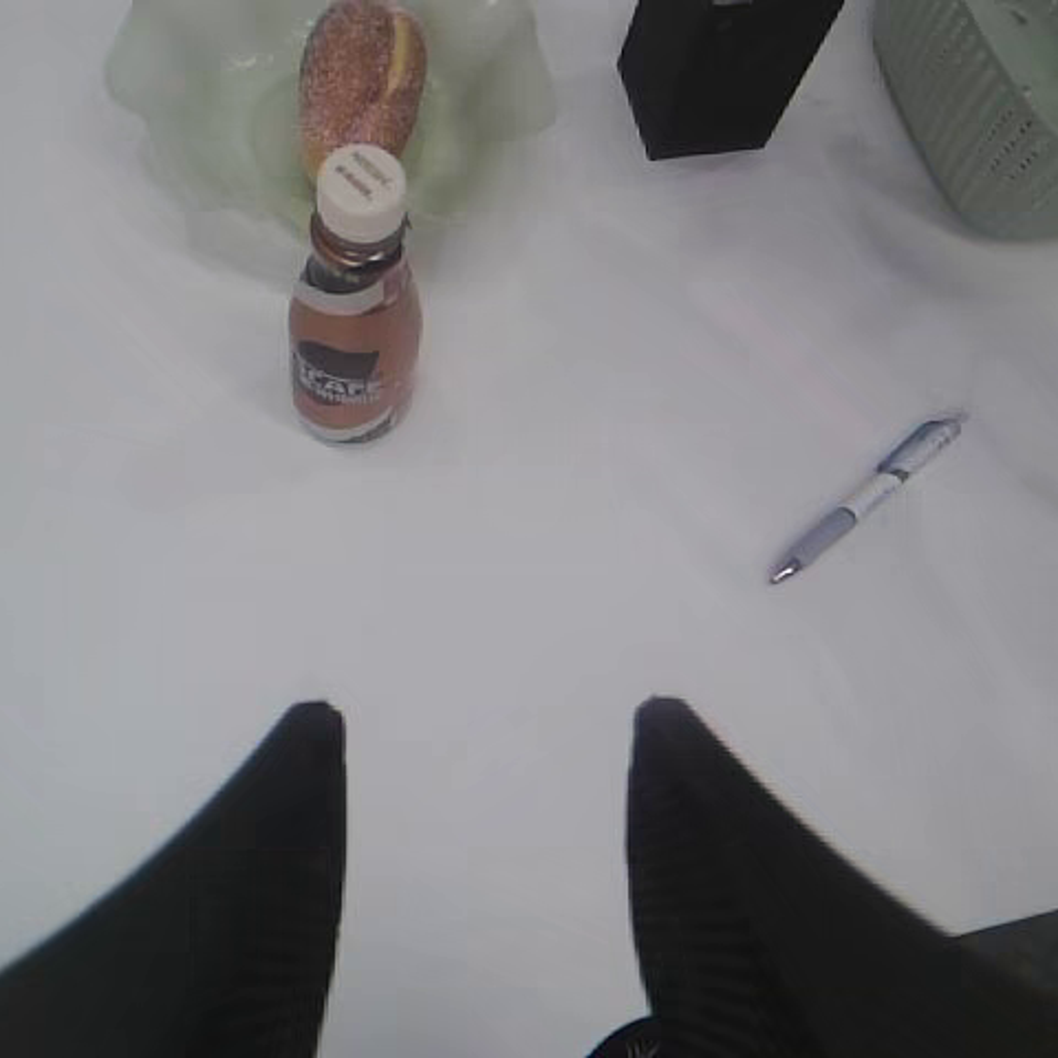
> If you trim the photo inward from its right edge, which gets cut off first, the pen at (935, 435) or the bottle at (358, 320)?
the pen
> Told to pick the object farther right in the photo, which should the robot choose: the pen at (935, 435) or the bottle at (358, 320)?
the pen
